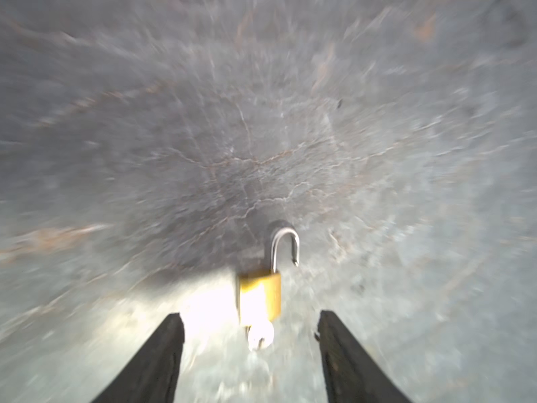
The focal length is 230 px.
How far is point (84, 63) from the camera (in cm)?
10.2
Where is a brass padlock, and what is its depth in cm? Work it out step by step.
Position in the image: (258, 296)
Endpoints: (247, 333), (284, 223)
Size in the image = √((284 - 247)² + (333 - 223)²) = 116 px
Real size ≈ 6.6 cm
Distance = focal length × real size / size in the image = 230 × 6.6 / 116 = 13.1 cm
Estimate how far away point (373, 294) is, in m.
0.159
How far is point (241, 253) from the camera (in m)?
0.131
